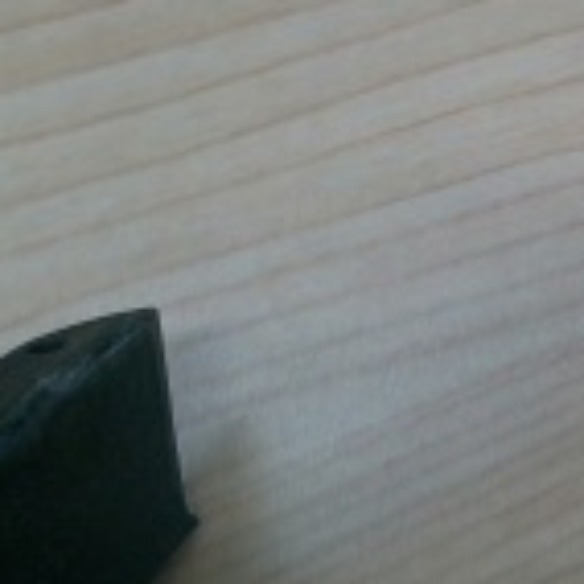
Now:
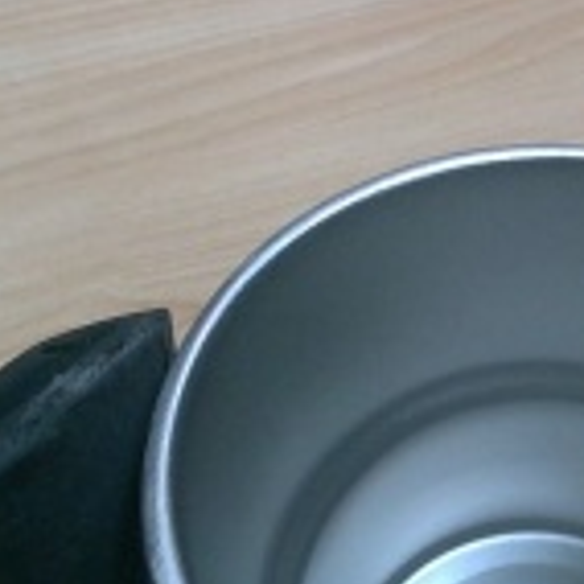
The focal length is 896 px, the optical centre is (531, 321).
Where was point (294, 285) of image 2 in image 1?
moved
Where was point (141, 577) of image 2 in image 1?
on the gripper
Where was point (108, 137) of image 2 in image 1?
out of view
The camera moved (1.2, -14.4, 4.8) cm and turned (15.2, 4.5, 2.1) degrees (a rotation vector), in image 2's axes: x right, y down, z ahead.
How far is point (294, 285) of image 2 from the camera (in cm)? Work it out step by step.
Match in image 1: it moved, so can't triangulate
Depth ≈ 9.0 cm
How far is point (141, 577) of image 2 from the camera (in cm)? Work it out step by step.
Match in image 1: it moves with the camera, so can't triangulate
Depth ≈ 8.1 cm
